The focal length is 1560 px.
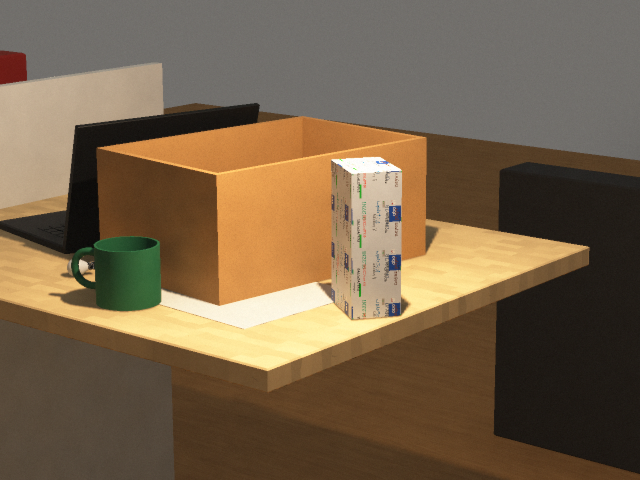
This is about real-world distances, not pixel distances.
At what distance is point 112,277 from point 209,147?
361 millimetres

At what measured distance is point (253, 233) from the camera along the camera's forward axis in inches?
78.79

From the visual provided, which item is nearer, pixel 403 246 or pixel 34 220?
pixel 403 246

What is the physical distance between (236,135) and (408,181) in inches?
10.83

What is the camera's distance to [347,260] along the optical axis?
6.300ft

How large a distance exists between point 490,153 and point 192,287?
197.47 inches

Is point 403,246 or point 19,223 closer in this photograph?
point 403,246

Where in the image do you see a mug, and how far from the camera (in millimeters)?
(123, 272), 1952 millimeters

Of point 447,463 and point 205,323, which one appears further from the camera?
point 447,463

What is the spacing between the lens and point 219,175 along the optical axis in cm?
194.6

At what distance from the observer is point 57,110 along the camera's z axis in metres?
2.606

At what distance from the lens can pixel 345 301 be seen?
1942 mm

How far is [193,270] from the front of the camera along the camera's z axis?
2.011m

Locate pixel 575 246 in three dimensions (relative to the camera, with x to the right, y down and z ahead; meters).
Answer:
(0.374, 0.009, 2.278)

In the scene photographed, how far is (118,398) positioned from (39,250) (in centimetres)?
61.3

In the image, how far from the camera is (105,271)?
195.9 centimetres

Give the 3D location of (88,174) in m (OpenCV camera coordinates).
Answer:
(-0.328, -0.093, 2.208)

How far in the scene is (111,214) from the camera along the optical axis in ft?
6.981
